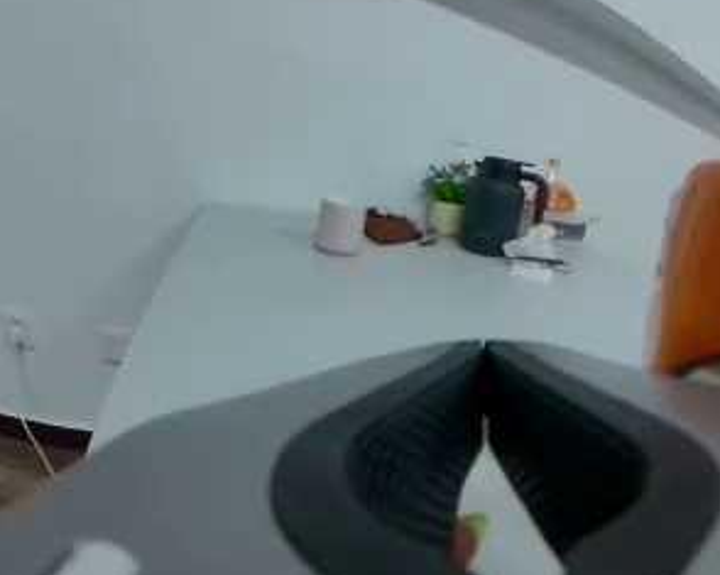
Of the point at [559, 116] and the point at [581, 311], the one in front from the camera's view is the point at [581, 311].
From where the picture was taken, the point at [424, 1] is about 0.686 meters away.
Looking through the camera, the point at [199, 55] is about 0.650 meters away.
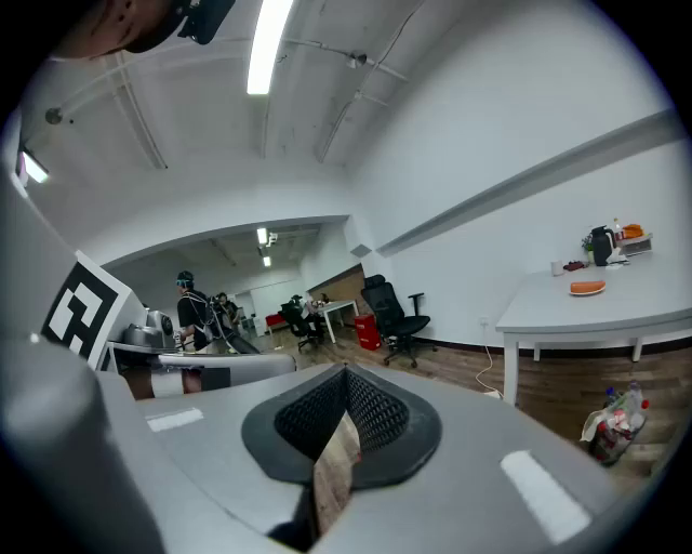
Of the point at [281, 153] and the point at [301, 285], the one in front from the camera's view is the point at [281, 153].
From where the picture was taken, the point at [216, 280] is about 4.561 meters away.
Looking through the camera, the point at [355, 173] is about 2.205 meters away.
